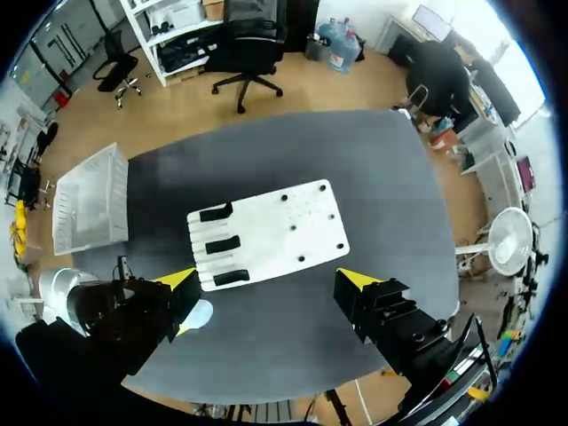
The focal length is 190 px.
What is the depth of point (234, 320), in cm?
31.3
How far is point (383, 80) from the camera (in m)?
1.48
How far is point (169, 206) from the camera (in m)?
0.36
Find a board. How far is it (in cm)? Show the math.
Pixel: (285, 225)
Endpoints: (257, 195), (278, 276)
Size in pixels = √((278 - 257)² + (276 - 195)²) = 84 px
Real size ≈ 15.9 cm
Depth = focal length · real size / size in pixels = 190 · 15.9 / 84 = 36.0 cm
